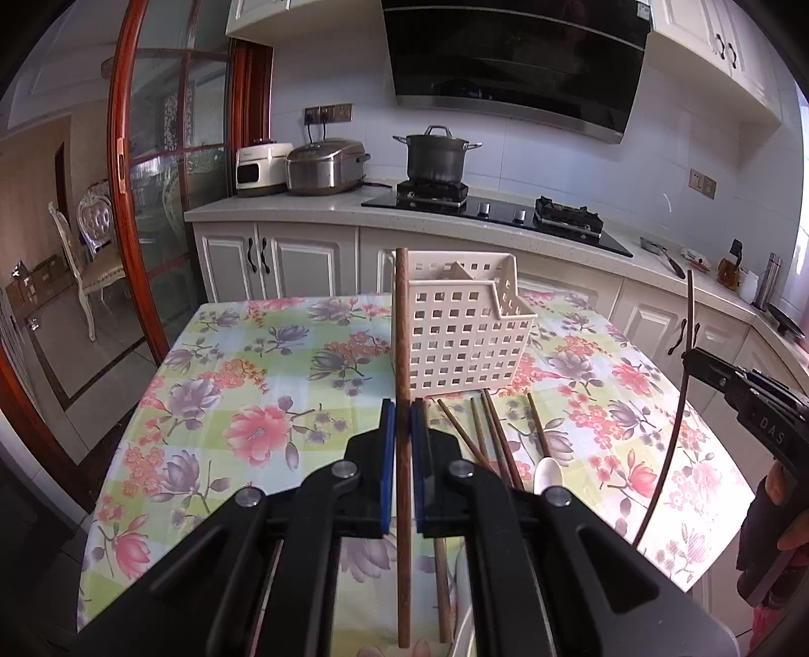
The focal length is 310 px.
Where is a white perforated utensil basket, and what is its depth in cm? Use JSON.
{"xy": [470, 325], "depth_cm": 30.6}
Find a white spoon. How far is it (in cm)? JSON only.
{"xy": [549, 475], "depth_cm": 25.0}
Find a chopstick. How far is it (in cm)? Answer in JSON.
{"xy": [537, 423], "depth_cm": 32.0}
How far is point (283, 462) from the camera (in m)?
0.265
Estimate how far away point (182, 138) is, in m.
0.918
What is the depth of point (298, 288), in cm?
100.3
